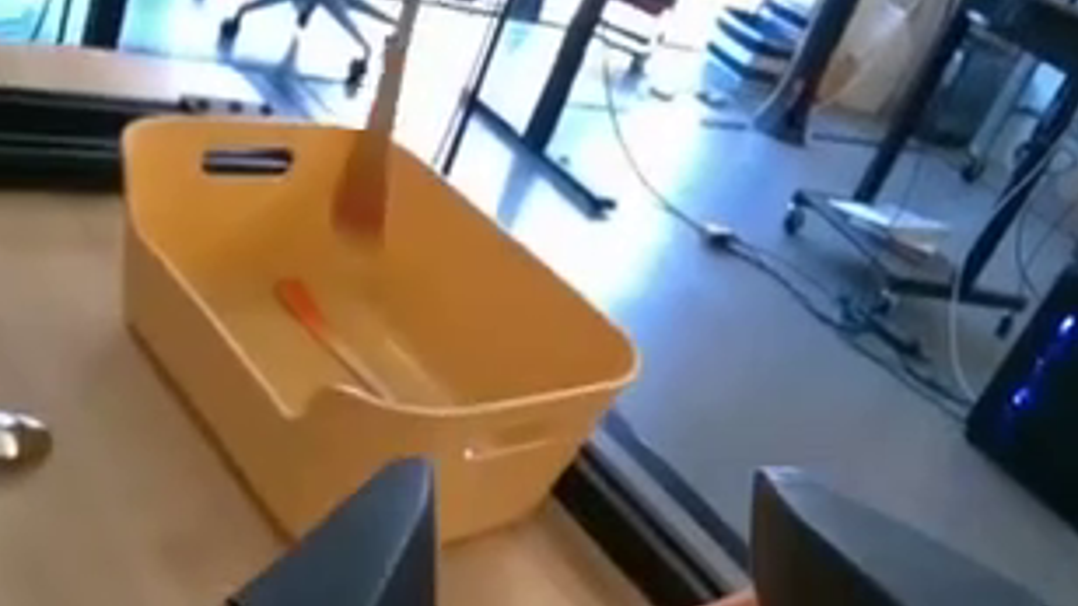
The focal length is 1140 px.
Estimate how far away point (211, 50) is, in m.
3.261
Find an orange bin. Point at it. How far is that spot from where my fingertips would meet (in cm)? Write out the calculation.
Where the fingertips would meet: pixel (628, 505), depth ≈ 10.9 cm
Orange bin: pixel (463, 369), depth ≈ 50.8 cm
Ahead = object depth - fingertip depth = 50.8 - 10.9 = 39.9 cm
Right of the fingertips ≈ -3.5 cm
Down from the fingertips ≈ 0.7 cm
Distance = sqrt(ahead^2 + right^2 + down^2) = sqrt(39.9^2 + (-3.5)^2 + 0.7^2) = 40.1 cm
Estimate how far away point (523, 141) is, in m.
3.519
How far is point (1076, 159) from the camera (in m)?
3.417
